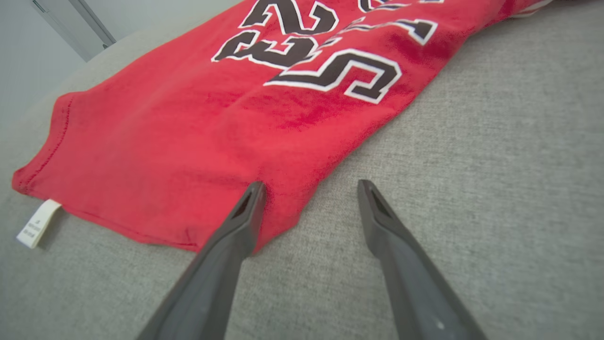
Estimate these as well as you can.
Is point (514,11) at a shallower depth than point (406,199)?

no

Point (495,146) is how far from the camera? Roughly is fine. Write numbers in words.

one hundred seven millimetres

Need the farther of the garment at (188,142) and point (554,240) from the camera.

the garment at (188,142)

